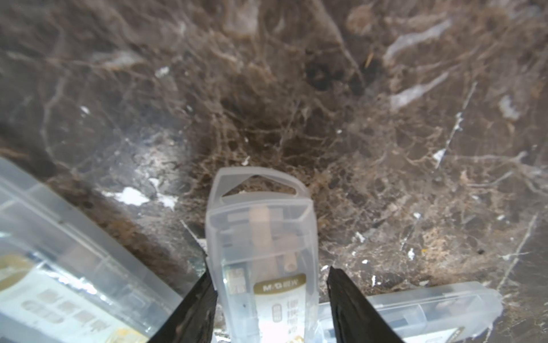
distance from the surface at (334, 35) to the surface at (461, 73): 0.05 metres
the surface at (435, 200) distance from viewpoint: 0.10 metres
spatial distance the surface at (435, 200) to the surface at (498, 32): 0.07 metres
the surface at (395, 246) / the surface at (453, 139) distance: 0.06 metres
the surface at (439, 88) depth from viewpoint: 0.07 metres
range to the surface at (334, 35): 0.06 metres
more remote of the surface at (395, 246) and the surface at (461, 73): The surface at (395, 246)
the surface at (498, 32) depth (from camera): 0.07 metres
